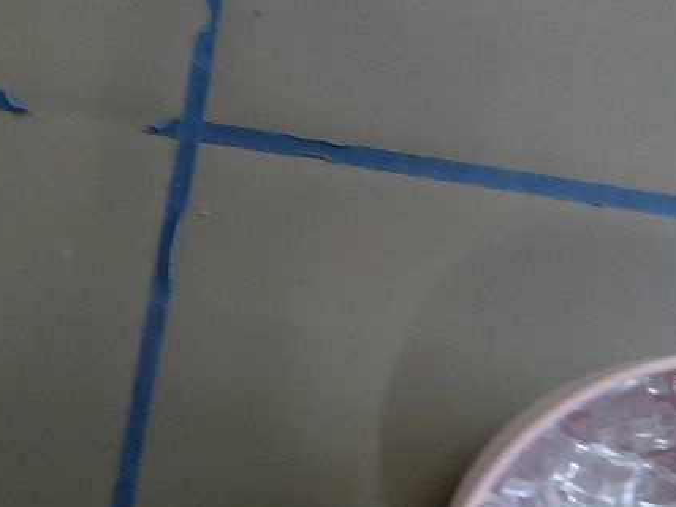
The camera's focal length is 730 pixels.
What depth would a depth sensor at the camera report for the point at (657, 385), in millimeters? Number only. 303
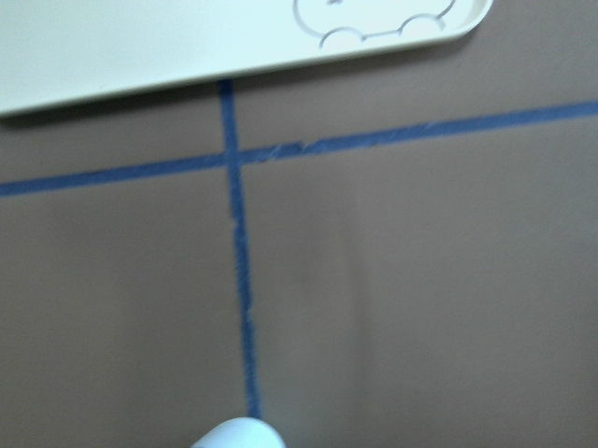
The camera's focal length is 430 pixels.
What depth would a depth sensor at the camera report for the point at (364, 341), in millimeters? Number only. 283
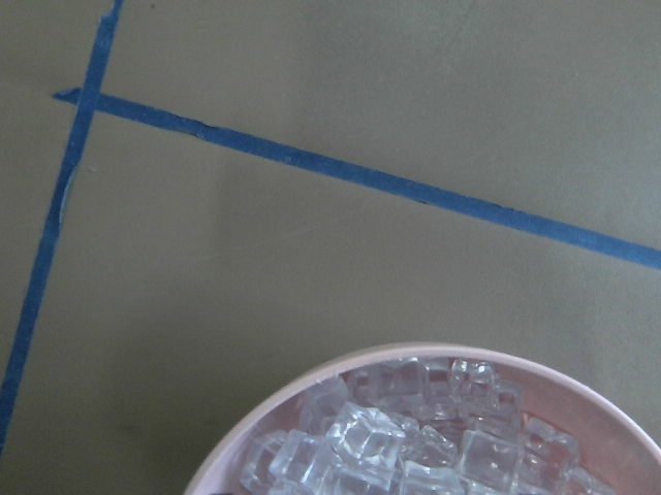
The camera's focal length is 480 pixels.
What depth would a depth sensor at the camera report for the point at (230, 172), in millimeters? Number only. 263
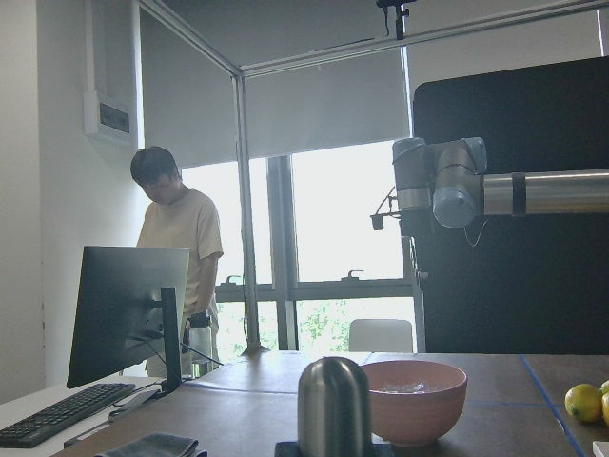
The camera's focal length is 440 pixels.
What depth would a depth sensor at the camera report for the point at (90, 210), in millimeters? Number only. 2395
